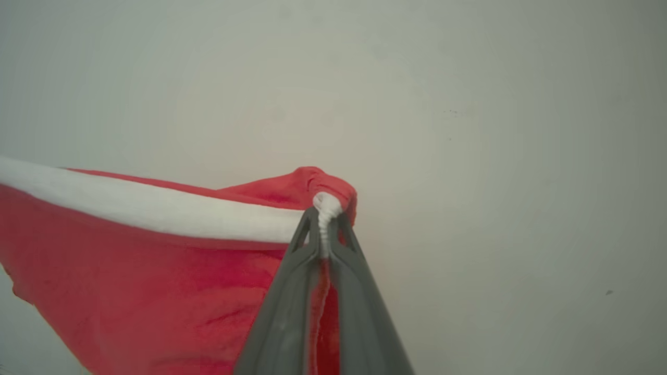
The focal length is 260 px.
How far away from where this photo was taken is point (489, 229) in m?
0.255

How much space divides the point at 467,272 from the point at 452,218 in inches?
2.33

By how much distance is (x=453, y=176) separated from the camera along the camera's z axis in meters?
0.255

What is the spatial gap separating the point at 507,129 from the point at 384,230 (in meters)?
0.154

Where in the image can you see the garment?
(130,271)

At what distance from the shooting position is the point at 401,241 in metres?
0.273

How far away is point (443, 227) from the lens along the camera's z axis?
10.32 inches

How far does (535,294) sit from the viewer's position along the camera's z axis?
0.256 meters

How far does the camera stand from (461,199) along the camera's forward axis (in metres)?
0.255

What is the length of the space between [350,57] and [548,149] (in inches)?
8.49

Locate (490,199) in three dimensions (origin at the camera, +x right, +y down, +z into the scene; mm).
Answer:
(153, -10, 250)

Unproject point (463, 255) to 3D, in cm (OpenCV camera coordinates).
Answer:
(13.3, 4.8, 26.3)

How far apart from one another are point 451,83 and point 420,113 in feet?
0.133

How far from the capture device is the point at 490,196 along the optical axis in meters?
0.250

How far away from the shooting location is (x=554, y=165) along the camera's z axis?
0.237 m
